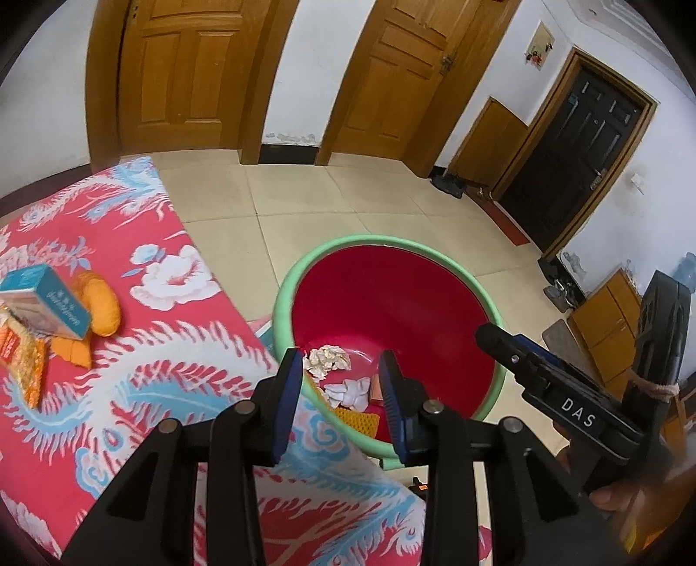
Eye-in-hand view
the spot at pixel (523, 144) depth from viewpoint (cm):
183
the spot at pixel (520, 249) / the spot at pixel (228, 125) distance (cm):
228
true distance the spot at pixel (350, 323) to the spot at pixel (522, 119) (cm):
256
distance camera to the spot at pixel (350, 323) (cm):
43
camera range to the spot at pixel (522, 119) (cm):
165
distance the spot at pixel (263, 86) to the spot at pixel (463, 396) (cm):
141
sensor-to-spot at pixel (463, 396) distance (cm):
27
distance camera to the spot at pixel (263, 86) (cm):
98
